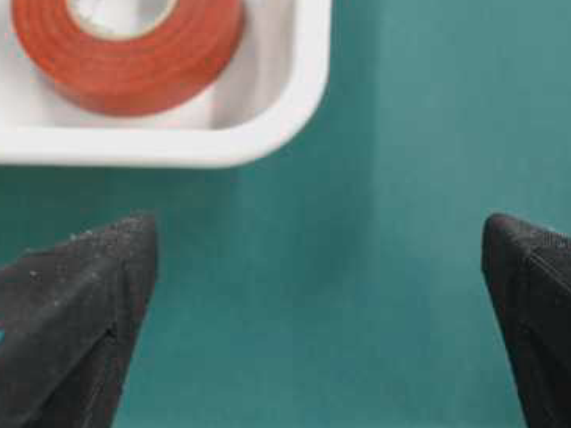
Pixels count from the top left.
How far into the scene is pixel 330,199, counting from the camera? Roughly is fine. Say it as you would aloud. thirty centimetres
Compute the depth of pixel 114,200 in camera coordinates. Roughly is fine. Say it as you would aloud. thirty-one centimetres
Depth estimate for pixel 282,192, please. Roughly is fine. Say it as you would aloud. thirty-one centimetres
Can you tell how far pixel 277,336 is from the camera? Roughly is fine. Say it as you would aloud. twenty-nine centimetres
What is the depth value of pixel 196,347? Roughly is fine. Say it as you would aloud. twenty-nine centimetres
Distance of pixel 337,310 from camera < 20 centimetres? no
